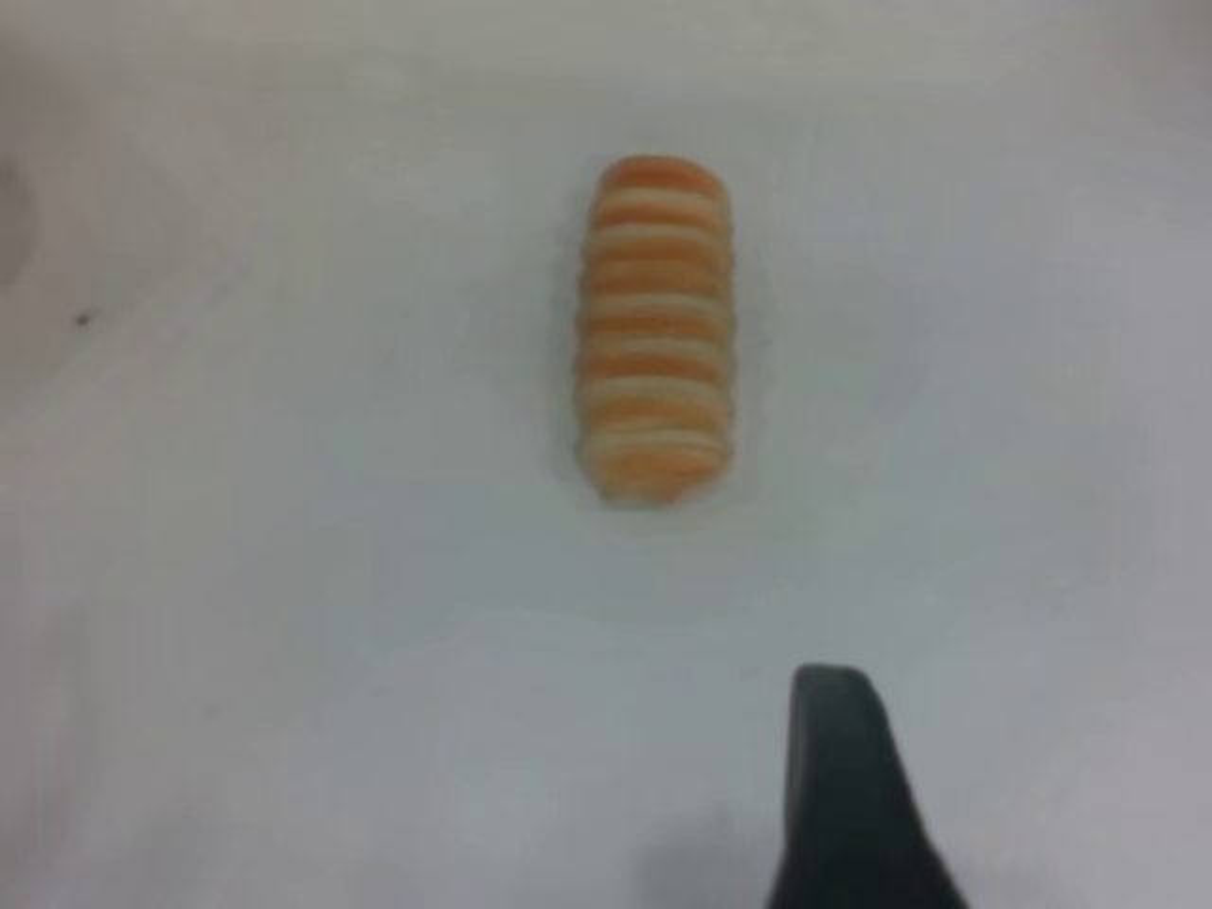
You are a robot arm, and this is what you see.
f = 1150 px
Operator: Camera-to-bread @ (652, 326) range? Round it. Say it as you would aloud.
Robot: forty-four centimetres
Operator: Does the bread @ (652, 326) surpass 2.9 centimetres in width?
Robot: yes
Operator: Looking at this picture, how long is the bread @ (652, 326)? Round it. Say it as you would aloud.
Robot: fourteen centimetres
